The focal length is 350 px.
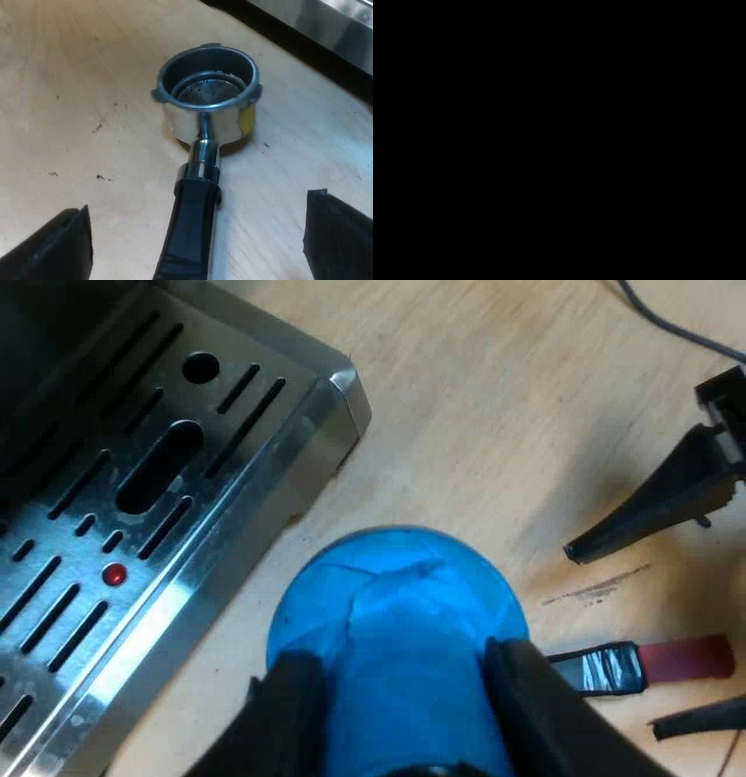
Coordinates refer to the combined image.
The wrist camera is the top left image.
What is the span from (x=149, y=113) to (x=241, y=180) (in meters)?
0.078

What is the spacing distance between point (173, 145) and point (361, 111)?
133mm

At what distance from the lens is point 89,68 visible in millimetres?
268

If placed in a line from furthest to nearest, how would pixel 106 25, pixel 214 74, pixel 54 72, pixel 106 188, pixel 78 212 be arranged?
pixel 106 25 > pixel 54 72 > pixel 214 74 > pixel 106 188 > pixel 78 212

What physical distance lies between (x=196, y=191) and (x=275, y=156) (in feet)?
0.227

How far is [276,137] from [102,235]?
124mm

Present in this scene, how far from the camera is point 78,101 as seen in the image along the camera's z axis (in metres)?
0.248

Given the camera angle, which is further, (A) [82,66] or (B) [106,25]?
(B) [106,25]

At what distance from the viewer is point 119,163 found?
21.9cm

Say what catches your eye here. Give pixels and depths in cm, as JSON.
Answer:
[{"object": "round metal holder", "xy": [204, 125], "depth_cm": 20.0}, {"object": "wooden table", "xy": [87, 87], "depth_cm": 25.6}]

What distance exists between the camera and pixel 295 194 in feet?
0.686

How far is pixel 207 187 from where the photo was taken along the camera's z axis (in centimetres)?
18.3

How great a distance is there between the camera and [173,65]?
216 mm

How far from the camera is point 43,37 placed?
0.288 meters

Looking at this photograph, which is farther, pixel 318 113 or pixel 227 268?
pixel 318 113

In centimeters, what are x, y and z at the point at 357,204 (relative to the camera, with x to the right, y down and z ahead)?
(9.5, 3.4, 20.6)

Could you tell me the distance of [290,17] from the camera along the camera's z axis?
25.6 cm

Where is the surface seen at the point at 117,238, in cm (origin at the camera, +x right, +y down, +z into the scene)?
(-3.9, 4.9, 19.1)
